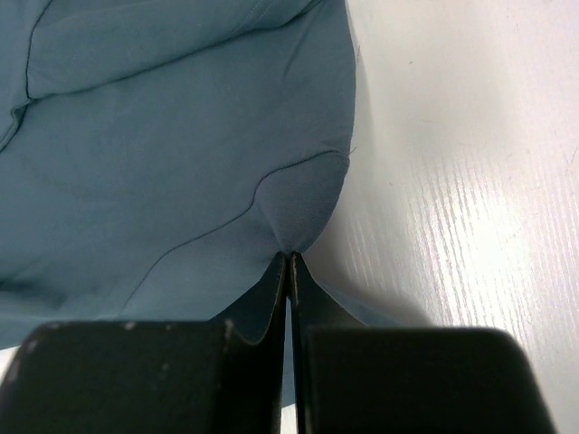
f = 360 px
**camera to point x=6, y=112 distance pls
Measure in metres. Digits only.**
0.242

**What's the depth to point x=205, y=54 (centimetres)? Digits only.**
22.5

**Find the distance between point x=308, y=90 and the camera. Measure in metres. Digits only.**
0.211

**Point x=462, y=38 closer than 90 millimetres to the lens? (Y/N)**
N

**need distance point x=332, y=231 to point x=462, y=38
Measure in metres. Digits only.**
0.136

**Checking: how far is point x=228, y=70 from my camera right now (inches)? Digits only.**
8.7

